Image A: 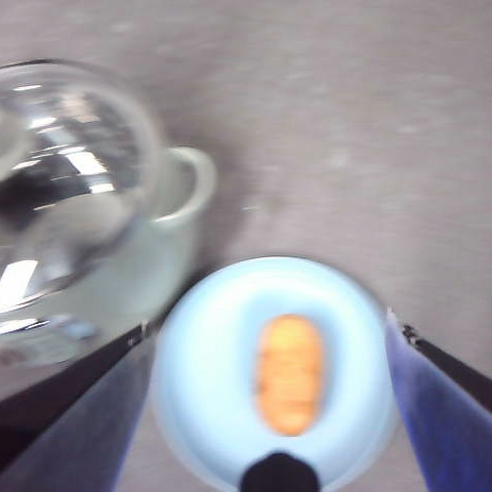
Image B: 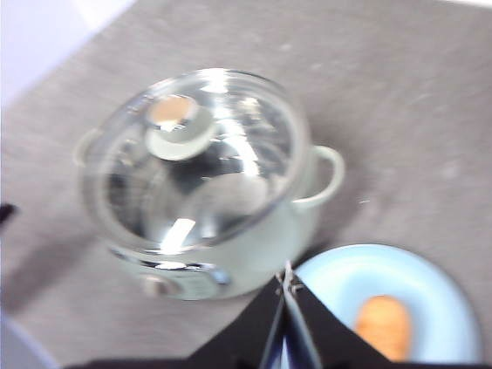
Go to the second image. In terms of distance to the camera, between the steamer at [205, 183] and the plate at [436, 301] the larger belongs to the steamer.
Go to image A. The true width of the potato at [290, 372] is 0.050 meters.
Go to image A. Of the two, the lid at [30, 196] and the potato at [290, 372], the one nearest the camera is the potato.
